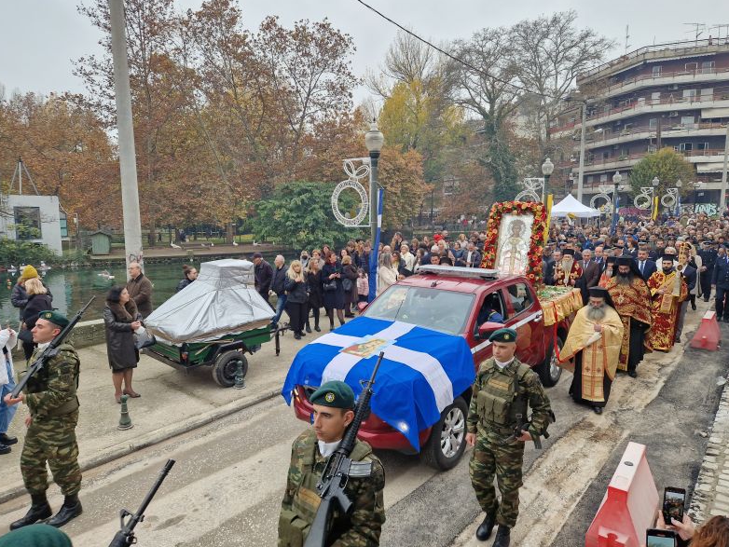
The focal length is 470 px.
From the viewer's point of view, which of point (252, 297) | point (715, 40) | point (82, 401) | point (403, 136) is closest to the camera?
point (82, 401)

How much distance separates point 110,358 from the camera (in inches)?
266

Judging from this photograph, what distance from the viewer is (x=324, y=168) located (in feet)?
88.8

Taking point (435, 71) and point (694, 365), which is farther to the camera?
point (435, 71)

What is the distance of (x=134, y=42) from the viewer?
81.7 ft

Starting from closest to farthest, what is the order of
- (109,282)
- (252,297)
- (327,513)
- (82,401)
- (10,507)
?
(327,513) → (10,507) → (82,401) → (252,297) → (109,282)

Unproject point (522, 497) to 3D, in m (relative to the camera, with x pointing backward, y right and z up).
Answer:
(-4.79, 1.63, -2.30)

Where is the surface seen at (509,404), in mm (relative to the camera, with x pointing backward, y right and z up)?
(-3914, 1217, -1104)

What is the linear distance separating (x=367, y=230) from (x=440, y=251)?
1711 cm

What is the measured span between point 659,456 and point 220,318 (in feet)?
21.1

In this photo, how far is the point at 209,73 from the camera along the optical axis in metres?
27.3

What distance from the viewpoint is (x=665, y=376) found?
838cm

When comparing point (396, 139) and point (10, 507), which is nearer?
point (10, 507)

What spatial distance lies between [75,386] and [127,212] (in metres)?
5.34

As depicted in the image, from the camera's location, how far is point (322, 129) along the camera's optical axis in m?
27.7

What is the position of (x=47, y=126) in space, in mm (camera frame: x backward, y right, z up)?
(-36574, -24795, 11498)

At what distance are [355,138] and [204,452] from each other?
25.8m

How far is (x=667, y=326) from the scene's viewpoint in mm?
9709

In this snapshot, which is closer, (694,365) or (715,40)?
(694,365)

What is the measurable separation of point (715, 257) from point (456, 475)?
13.5 m

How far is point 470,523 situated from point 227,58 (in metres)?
28.8

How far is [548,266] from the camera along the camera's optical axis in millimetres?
12180

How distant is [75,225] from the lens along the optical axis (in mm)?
35153
